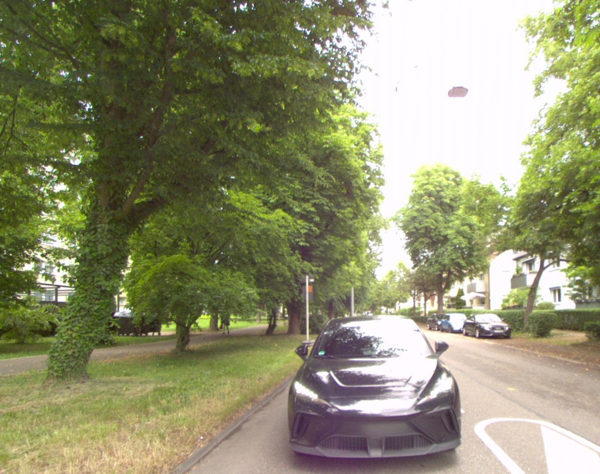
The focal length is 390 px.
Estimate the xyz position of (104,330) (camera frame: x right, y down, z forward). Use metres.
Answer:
(-3.23, 1.62, 7.03)

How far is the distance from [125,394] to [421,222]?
106 ft

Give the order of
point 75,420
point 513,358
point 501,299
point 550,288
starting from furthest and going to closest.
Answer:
point 501,299
point 550,288
point 513,358
point 75,420

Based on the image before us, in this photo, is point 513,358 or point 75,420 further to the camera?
point 513,358

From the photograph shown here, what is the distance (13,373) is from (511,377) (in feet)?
39.4

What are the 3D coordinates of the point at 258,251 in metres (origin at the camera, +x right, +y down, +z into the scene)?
(-1.28, 0.53, 13.71)

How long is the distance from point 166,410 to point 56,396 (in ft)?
6.65

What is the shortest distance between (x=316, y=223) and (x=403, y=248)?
81.8 feet

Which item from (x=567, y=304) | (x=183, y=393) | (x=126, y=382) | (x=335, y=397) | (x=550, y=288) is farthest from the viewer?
(x=550, y=288)

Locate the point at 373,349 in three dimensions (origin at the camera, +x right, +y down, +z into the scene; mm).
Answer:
(1303, 1924, 6464)

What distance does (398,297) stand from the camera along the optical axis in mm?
72794

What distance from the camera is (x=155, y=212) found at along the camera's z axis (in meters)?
7.49

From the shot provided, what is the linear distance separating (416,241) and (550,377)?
2947cm

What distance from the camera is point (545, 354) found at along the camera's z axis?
12321mm

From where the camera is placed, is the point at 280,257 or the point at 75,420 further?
the point at 280,257

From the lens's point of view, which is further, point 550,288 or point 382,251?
point 382,251

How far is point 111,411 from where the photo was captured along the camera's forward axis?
5.80m

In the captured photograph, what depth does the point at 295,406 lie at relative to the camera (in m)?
3.75

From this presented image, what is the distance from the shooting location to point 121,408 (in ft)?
19.9

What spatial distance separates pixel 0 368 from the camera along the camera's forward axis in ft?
36.1

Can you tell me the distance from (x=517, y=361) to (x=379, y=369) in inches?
345

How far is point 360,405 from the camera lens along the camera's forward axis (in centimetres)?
349

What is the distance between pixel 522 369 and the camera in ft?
31.2
